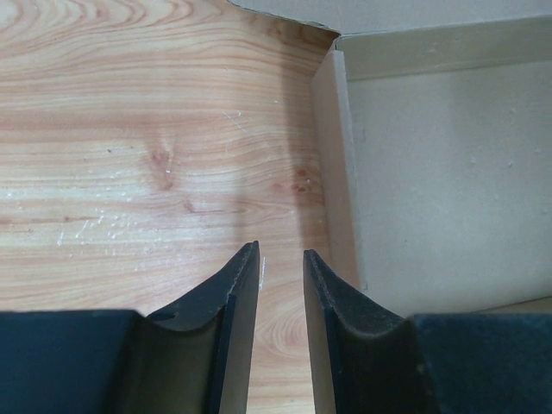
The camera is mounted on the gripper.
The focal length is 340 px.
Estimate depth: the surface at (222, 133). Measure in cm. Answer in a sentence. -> The camera is separated from the surface at (222, 133) by 22.0cm.
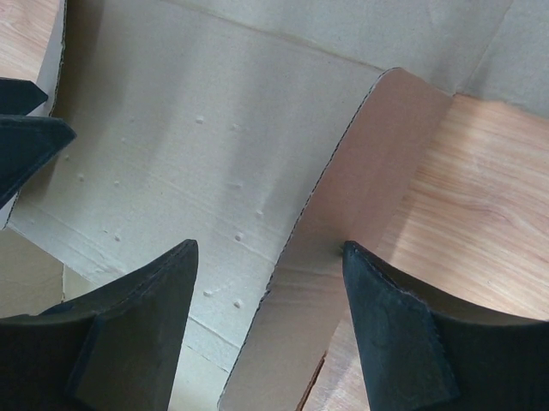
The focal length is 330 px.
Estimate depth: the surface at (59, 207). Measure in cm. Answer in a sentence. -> The camera is separated from the surface at (59, 207) by 22.6cm.
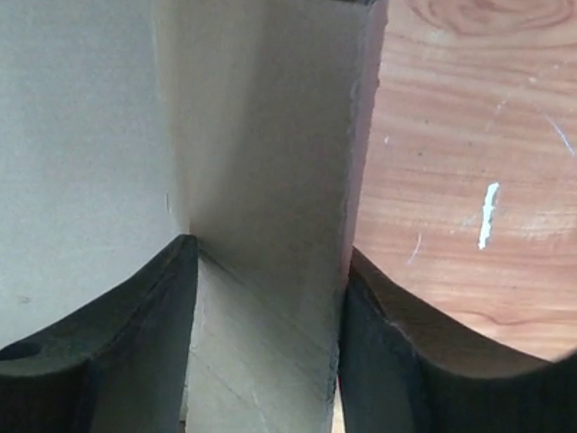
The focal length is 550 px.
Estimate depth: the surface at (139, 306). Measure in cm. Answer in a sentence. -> The camera is separated from the surface at (139, 306) by 9.5cm.
